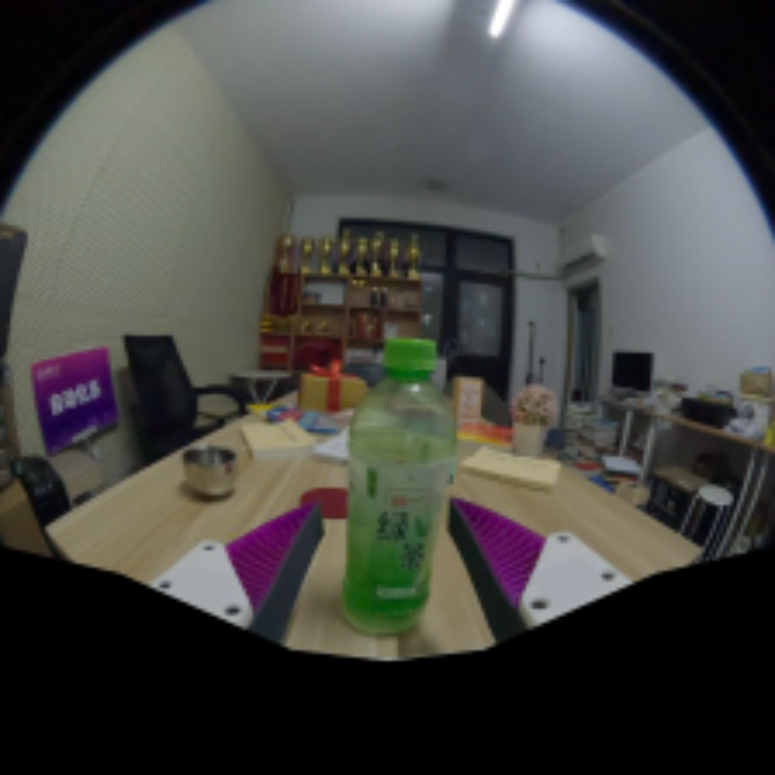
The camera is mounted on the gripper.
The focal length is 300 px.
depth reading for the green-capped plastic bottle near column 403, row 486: 13.0cm.
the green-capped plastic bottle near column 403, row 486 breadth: 4.4cm.
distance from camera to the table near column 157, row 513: 25.9cm.
